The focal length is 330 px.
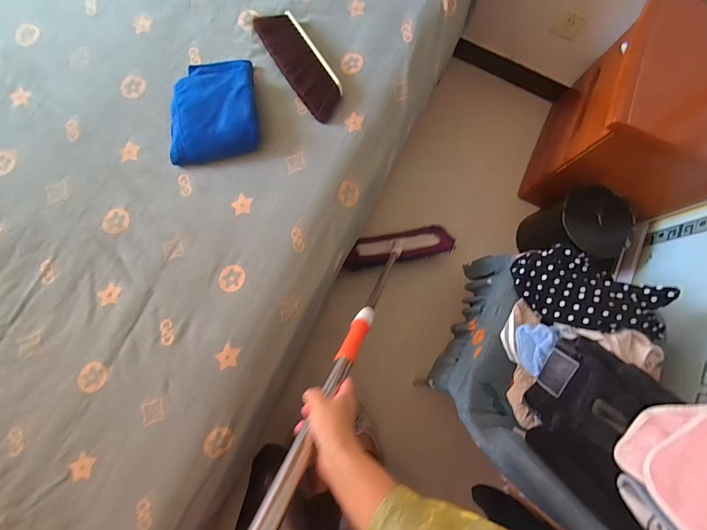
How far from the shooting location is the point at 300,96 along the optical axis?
2.577ft

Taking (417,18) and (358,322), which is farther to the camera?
(417,18)

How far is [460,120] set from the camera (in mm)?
1411

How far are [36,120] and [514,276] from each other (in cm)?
119.5

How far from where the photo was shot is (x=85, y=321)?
68.3 centimetres

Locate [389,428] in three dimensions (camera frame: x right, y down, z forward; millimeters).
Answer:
(127, 570, 1155)

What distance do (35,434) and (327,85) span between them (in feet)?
3.056

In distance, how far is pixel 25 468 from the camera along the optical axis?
24.58 inches

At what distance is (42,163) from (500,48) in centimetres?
154.1

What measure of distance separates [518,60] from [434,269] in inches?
36.28

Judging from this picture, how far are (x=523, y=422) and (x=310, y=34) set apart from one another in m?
1.037

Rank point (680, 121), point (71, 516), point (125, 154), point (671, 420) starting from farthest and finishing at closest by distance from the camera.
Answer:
point (680, 121) > point (125, 154) > point (71, 516) > point (671, 420)

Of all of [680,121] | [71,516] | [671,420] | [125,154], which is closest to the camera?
[671,420]

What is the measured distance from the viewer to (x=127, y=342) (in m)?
0.670

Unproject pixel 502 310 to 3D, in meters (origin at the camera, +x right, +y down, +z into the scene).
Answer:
(0.350, 0.107, 0.779)

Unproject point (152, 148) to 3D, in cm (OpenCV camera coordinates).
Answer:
(-47.2, -27.4, 77.8)

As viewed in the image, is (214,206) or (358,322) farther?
(214,206)

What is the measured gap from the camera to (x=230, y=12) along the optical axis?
86.3 cm

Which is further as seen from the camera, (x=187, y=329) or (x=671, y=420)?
(x=187, y=329)

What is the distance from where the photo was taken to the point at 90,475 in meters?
0.622

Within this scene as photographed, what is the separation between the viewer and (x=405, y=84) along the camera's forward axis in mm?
822

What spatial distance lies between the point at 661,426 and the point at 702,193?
862 mm

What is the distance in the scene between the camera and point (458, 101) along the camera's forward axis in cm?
139.9
